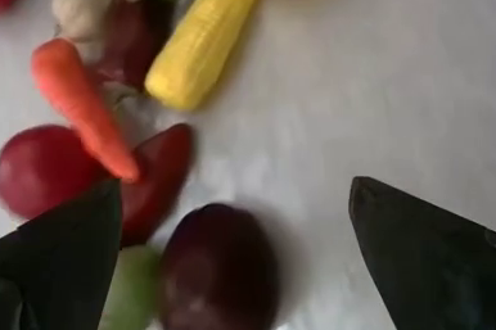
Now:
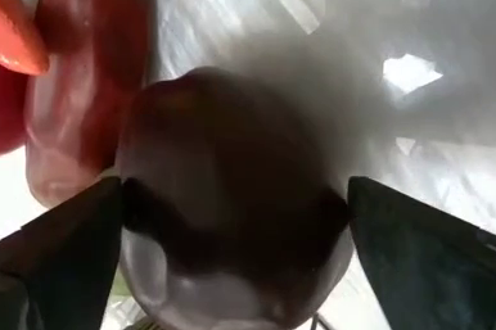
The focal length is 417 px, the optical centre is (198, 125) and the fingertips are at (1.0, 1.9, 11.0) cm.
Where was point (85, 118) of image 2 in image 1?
[130, 218]
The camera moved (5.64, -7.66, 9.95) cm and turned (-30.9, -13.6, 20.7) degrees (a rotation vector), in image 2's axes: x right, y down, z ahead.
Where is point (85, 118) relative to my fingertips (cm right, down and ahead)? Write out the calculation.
In image 1: (130, 218)
Lens distortion: small
With the camera's turn undone = (130, 218) rotated by (30.9, 13.6, -20.7) degrees = (225, -9)
Disparity in x = 225 - 85 = 140 px
Pixels from centre = 225 - 198 = 27 px
Depth = (focal length · move right - pixels from centre · move ahead) / disparity = (417 · 5.64 - 27 · 9.95) / 140 = (2351.88 - 268.65) / 140 = 2083.23 / 140 = 14.9 cm
Right of the camera = (x - centre x) · depth / focal length = (85 - 198) · 14.9 / 417 = -4.0 cm
Down from the camera = (y - centre y) · depth / focal length = (118 - 125) · 14.9 / 417 = -0.3 cm
From the fingertips = (right, down, depth) - fingertips = (-4.0, -0.3, 14.9) - (1.0, 1.9, 11.0) = (-5.0, -2.2, 3.9) cm
If I closed now, would that point be between the fingertips? no
